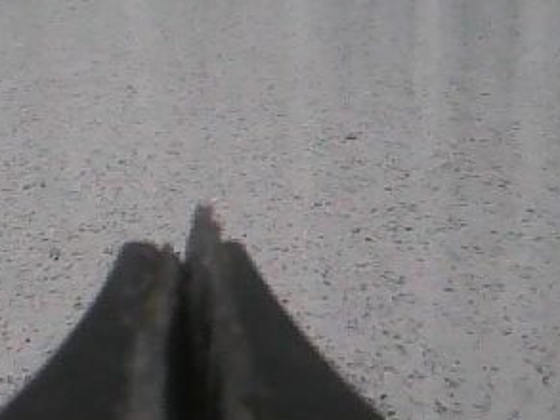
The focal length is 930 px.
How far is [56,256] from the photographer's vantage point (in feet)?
1.10

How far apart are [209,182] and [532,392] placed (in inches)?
6.46

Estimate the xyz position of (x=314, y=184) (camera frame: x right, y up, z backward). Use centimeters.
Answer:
(1.4, 1.1, -38.7)

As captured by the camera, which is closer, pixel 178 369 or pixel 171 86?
pixel 178 369

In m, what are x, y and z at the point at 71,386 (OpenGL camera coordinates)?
(-0.018, -0.015, -0.082)

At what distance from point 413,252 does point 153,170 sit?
121 mm

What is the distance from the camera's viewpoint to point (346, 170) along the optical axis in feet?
1.31

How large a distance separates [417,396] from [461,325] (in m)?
0.04

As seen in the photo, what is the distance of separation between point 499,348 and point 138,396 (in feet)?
0.73

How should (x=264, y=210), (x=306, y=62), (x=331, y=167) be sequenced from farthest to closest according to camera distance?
(x=306, y=62)
(x=331, y=167)
(x=264, y=210)

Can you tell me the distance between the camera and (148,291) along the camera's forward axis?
10.4cm

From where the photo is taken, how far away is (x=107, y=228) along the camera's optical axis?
1.160 feet

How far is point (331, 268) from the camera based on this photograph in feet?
1.08

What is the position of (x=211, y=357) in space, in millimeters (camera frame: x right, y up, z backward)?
(-7, -14, -94)

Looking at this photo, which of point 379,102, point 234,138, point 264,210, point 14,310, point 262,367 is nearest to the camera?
point 262,367

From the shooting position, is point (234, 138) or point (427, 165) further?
point (234, 138)

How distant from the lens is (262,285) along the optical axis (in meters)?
0.11

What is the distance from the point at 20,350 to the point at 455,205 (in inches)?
6.89

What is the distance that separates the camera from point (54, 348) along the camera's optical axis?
285 millimetres

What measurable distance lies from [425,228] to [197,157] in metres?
0.11

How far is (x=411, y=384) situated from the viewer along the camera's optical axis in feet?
0.89

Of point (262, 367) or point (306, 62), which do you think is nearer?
point (262, 367)

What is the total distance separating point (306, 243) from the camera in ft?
1.13
